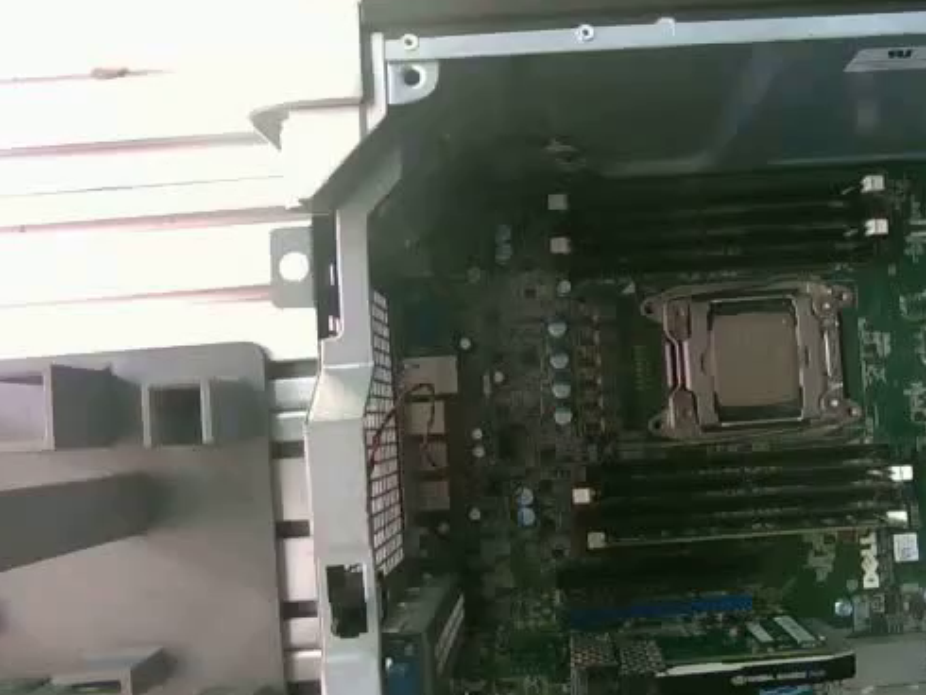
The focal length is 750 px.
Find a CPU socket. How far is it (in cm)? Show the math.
Pixel: (753, 365)
Opposite edges: (665, 364), (839, 353)
Size in pixels = sqrt((839 - 665)**2 + (364 - 353)**2) = 174 px
True size ~ 8.3 cm
Distance = focal length * true size / size in pixels = 750 * 8.3 / 174 = 35.8 cm
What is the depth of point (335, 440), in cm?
20.5
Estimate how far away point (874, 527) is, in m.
0.359
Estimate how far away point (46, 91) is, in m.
0.374
